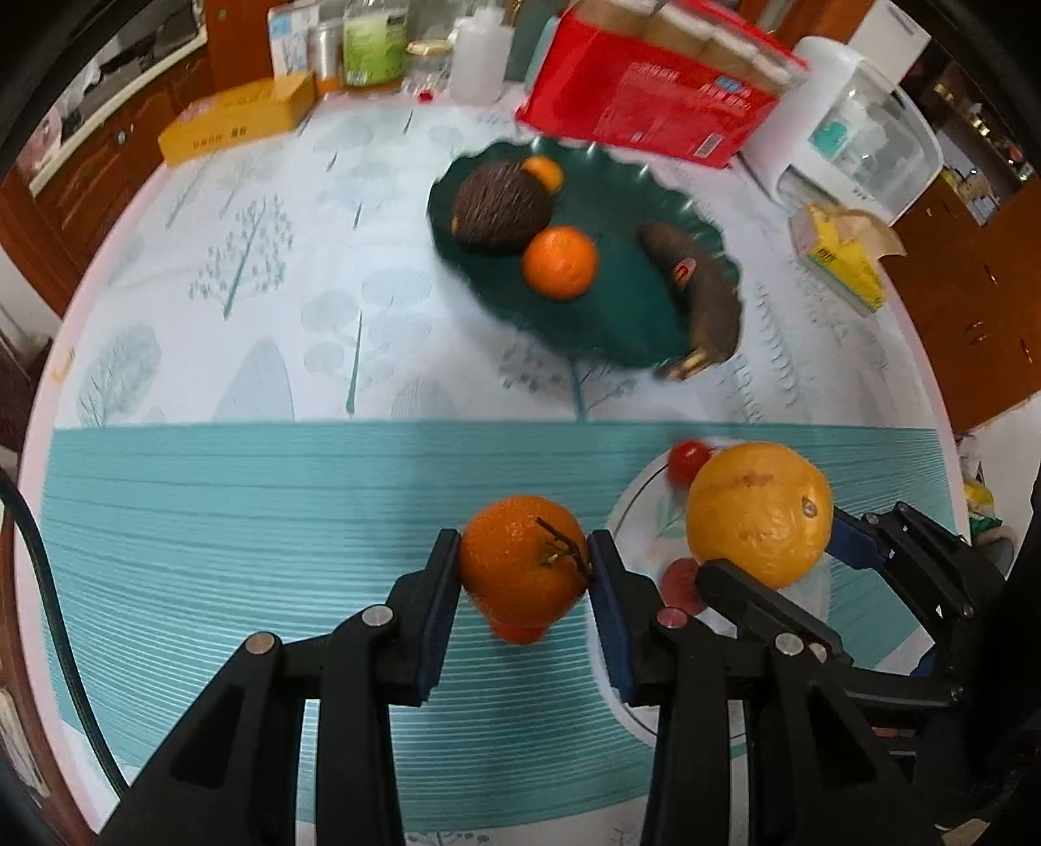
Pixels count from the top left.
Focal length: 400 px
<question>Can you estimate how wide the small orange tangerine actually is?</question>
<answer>Probably around 1.5 in.</answer>
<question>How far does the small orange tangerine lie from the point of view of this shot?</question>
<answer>Around 4.0 in.</answer>
